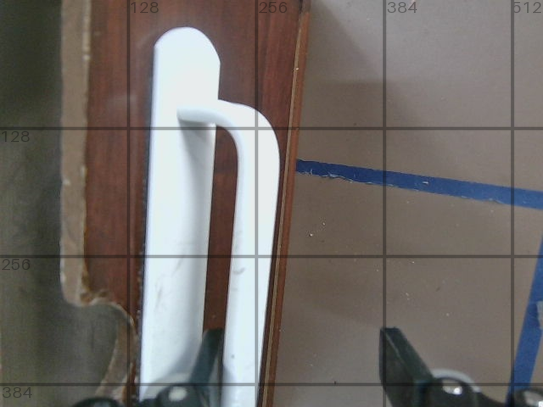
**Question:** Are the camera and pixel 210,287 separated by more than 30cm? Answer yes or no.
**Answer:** No.

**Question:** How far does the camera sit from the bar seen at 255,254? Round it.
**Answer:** Around 13cm.

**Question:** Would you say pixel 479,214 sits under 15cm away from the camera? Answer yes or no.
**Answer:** No.

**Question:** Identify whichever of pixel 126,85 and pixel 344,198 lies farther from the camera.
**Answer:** Pixel 344,198.

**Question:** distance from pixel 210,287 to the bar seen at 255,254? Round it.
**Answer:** Around 5cm.

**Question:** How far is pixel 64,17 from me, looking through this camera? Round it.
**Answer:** Around 11cm.

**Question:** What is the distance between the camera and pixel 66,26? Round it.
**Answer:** Around 11cm.

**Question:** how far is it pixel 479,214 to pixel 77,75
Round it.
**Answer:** Around 21cm.

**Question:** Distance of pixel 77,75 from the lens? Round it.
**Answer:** Around 11cm.

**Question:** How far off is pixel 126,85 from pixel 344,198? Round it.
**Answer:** Around 18cm.

